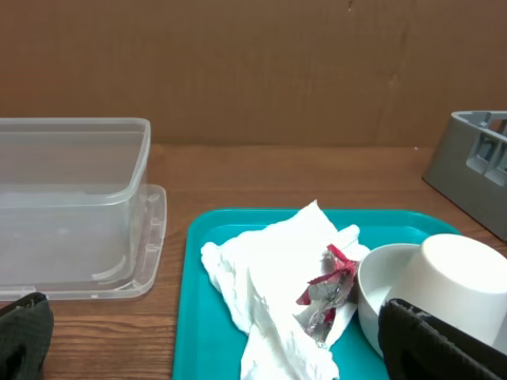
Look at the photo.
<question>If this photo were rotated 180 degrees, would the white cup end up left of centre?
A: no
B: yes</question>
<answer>B</answer>
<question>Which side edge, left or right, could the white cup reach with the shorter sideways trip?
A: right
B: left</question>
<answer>A</answer>
